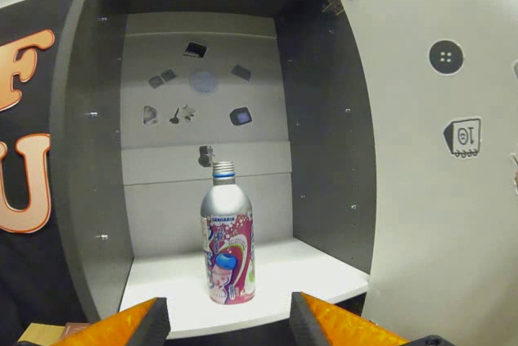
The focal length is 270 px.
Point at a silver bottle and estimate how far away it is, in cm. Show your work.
Pixel: (228, 243)
Edge pixels: (202, 234), (252, 232)
Size in pixels = √((252 − 202)² + (234 − 232)²) = 50 px
True size ≈ 6.0 cm
Distance from the camera = focal length × true size ÷ size in pixels = 270 × 6.0 ÷ 50 = 32.4 cm
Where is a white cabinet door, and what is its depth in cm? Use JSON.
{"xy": [441, 211], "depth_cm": 21.2}
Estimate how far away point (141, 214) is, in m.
0.529
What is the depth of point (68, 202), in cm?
20.9
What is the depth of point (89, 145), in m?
0.291
